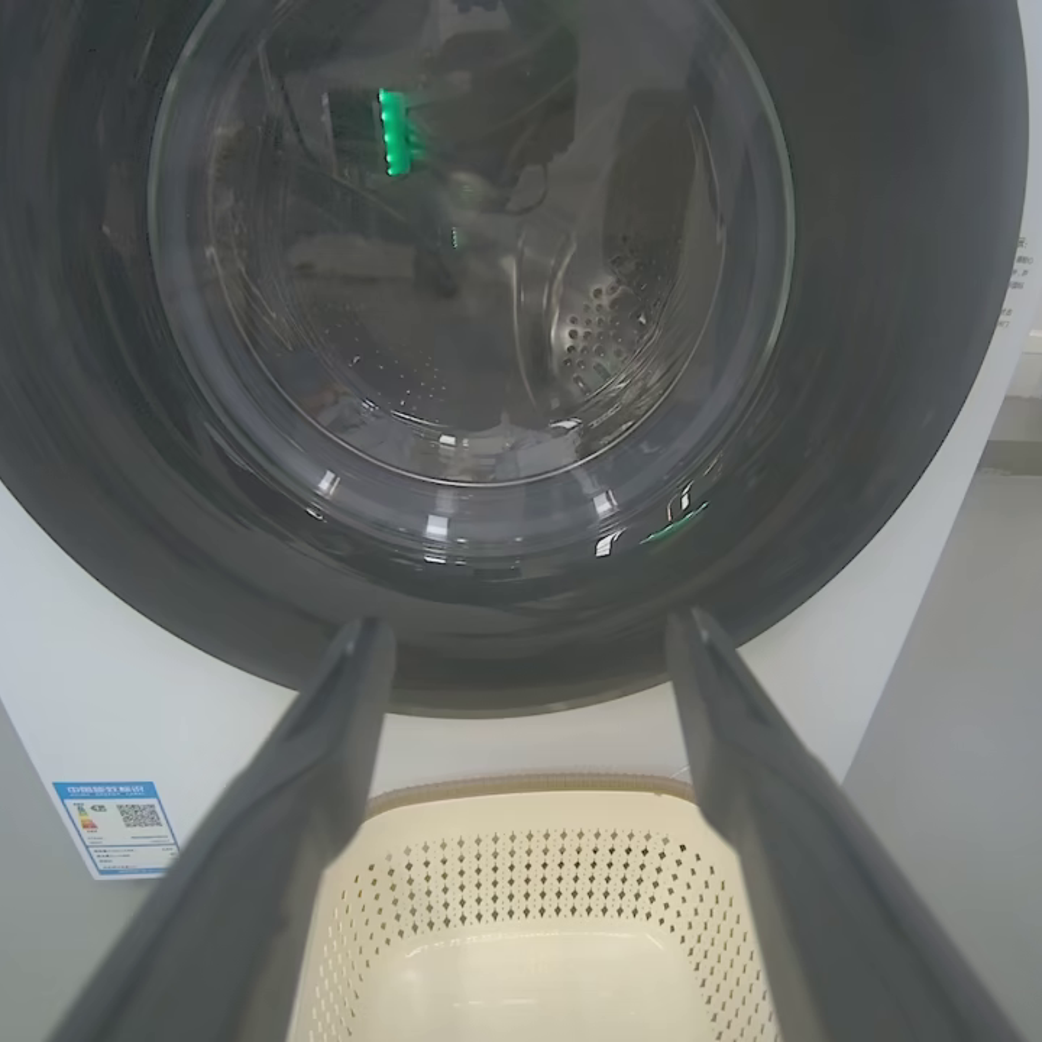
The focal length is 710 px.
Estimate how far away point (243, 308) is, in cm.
34.8
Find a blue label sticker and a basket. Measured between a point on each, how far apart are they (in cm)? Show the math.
Blue label sticker: at (116, 808), depth ≈ 49.2 cm
Basket: at (533, 913), depth ≈ 55.2 cm
Difference across the image ≈ 31.2 cm
Depth difference = 55.2 − 49.2 = 6.0 cm
Distance = √(difference across the image² + depth difference²) = √(31.2² + 6.0²) = 31.8 cm
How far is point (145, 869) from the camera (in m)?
0.531
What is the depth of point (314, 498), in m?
0.398
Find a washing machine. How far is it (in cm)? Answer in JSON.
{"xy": [714, 222], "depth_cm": 34.0}
